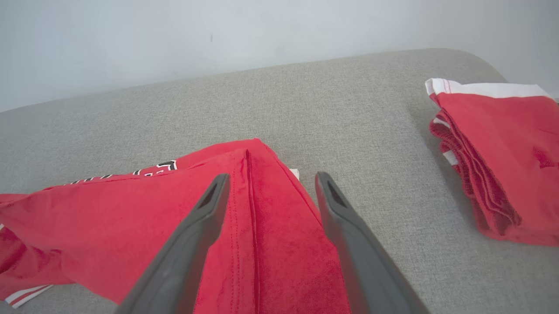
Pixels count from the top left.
What depth would a depth sensor at the camera report for the spot at (483, 149)?

about 16.7 cm

am i right that the spot at (129, 276) is further from camera than the spot at (330, 162)
Return a boolean.

false

From the camera's point of view, is the spot at (326, 188) or the spot at (82, 279) farther away?

the spot at (82, 279)

What's the camera's distance to the spot at (183, 295)?

about 6.1 cm

How far away from the viewer does the spot at (363, 268) sit?

about 6.3 cm

